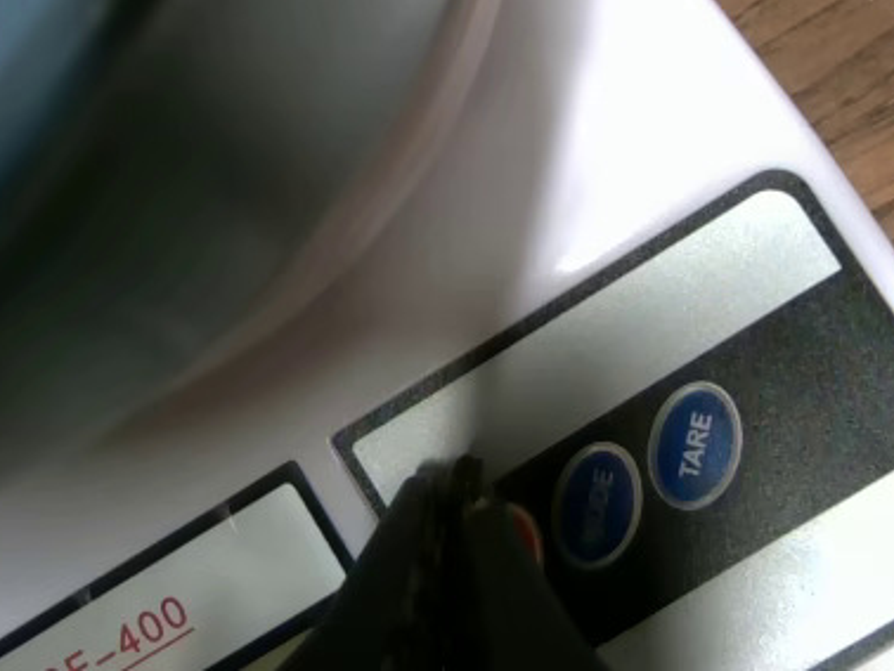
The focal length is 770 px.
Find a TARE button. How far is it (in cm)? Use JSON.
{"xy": [694, 440], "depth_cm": 9.5}
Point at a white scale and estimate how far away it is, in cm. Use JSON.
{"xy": [646, 131], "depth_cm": 9.9}
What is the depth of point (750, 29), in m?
0.122
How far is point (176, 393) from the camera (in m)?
0.098
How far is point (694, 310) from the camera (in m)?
0.096
